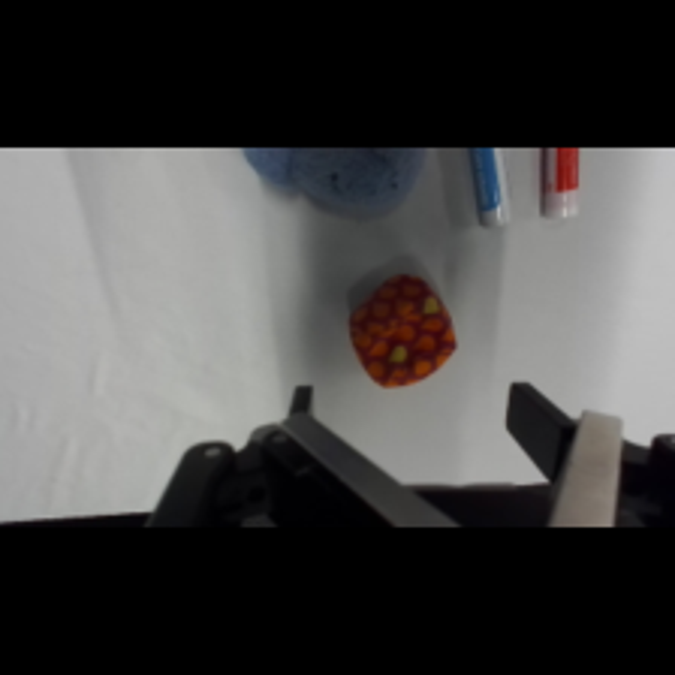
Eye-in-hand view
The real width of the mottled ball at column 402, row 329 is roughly 60 mm.
